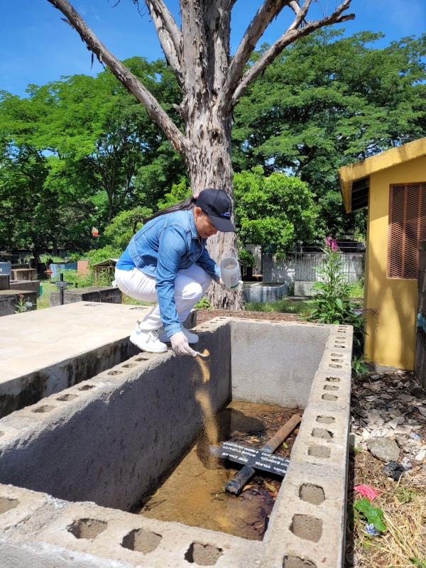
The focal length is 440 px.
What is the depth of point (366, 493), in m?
3.264
